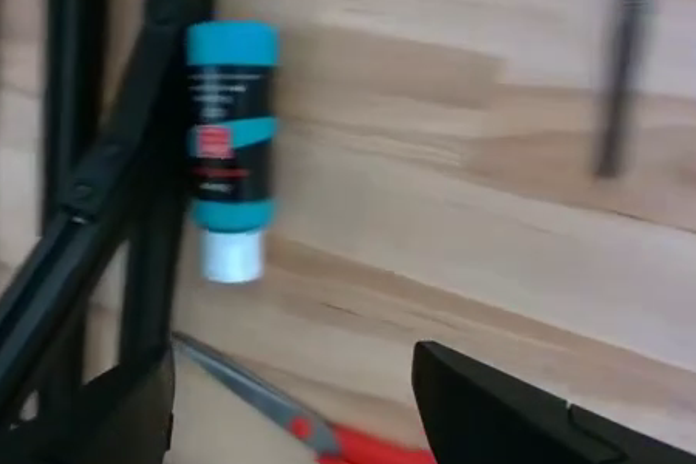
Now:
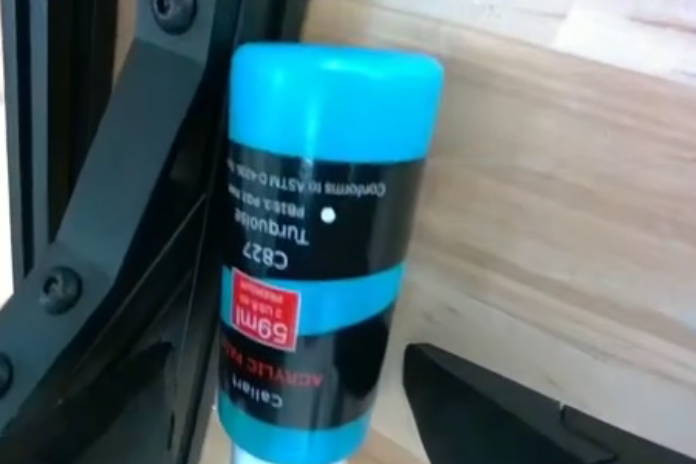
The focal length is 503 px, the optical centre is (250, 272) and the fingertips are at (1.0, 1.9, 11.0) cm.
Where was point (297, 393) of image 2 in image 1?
[236, 175]
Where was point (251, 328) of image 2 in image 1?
[210, 151]
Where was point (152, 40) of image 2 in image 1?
[154, 22]
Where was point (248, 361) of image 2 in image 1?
[209, 170]
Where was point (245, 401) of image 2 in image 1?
[209, 195]
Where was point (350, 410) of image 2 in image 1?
[260, 187]
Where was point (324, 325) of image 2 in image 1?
[243, 138]
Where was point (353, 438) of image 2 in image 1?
[266, 212]
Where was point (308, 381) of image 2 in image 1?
[240, 168]
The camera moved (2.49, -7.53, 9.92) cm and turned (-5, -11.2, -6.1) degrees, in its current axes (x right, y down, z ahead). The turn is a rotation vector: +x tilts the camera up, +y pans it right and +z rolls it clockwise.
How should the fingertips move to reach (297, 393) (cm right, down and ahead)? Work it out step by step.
Match in image 1: (236, 175)
Lens distortion: small
Without the rotation = (236, 175) rotated by (5, 11.2, 6.1) degrees = (349, 131)
Shift in y = 131 - 393 = -262 px
Pixels from centre = 131 - 272 = -141 px
Depth = (focal length × move down - pixels from centre × move ahead) / shift = (503 × (-7.53) - (-141) × 9.92) / (-262) = (-3787.59 - (-1398.72)) / (-262) = -2388.87 / (-262) = 9.1 cm
Right of the camera = (x - centre x) × depth / focal length = (297 - 250) × 9.1 / 503 = 0.9 cm
Down from the camera = (y - centre y) × depth / focal length = (393 - 272) × 9.1 / 503 = 2.2 cm
From the fingertips = (right, down, depth) - fingertips = (0.9, 2.2, 9.1) - (1.0, 1.9, 11.0) = (-0.1, 0.3, -1.9) cm
Between the fingers? yes
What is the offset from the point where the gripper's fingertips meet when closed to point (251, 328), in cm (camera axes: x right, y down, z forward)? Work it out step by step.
Match in image 1: (210, 151)
Lens distortion: small
Without the rotation = (210, 151) rotated by (5, 11.2, 6.1) degrees = (325, 104)
Shift in y = 104 - 328 = -224 px
Pixels from centre = 104 - 272 = -168 px
Depth = (focal length × move down - pixels from centre × move ahead) / shift = (503 × (-7.53) - (-168) × 9.92) / (-224) = (-3787.59 - (-1666.56)) / (-224) = -2121.03 / (-224) = 9.5 cm
Right of the camera = (x - centre x) × depth / focal length = (251 - 250) × 9.5 / 503 = 0.0 cm
Down from the camera = (y - centre y) × depth / focal length = (328 - 272) × 9.5 / 503 = 1.1 cm
From the fingertips = (right, down, depth) - fingertips = (0.0, 1.1, 9.5) - (1.0, 1.9, 11.0) = (-1.0, -0.8, -1.5) cm
Between the fingers? maybe
